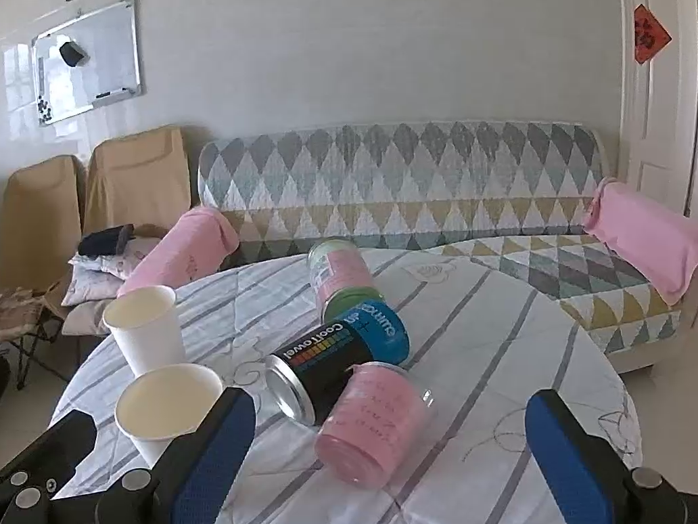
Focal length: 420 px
* **depth at the white paper cup located at (134,309):** 33 centimetres.
* **the pink cup located at (375,422) - width:** 5 centimetres.
* **camera depth of the black can:** 29 centimetres.
